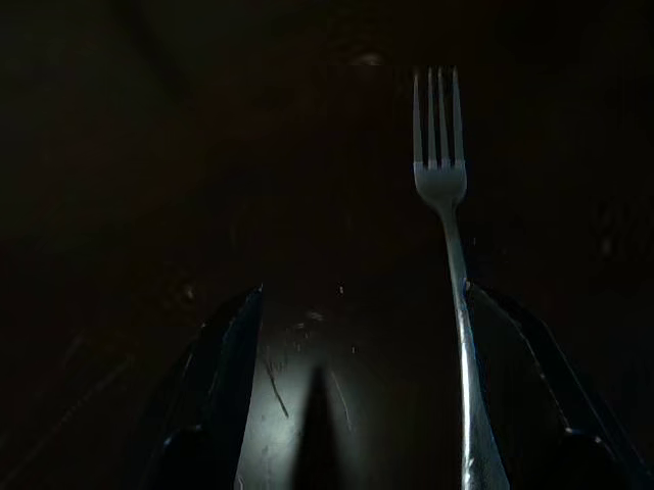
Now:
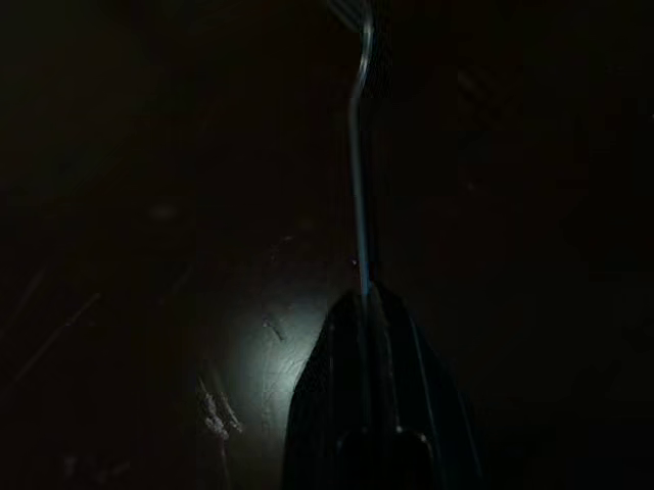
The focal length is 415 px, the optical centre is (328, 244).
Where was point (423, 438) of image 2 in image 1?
on the gripper
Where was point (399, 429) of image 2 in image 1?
on the gripper
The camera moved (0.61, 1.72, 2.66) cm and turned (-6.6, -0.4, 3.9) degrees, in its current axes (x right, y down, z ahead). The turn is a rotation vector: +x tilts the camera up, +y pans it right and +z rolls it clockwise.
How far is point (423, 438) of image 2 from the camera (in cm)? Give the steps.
Same point in image 1: it moves with the camera, so can't triangulate
Depth ≈ 6.5 cm
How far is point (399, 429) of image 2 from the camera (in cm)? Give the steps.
Same point in image 1: it moves with the camera, so can't triangulate
Depth ≈ 6.6 cm
